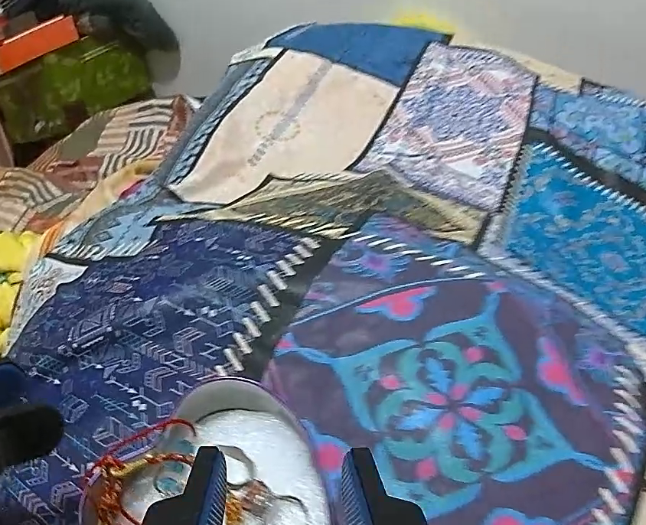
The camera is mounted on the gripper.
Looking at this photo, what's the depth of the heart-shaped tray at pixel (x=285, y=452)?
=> 182 mm
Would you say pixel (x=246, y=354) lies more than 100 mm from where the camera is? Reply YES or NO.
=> YES
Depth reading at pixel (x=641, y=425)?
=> 188 mm
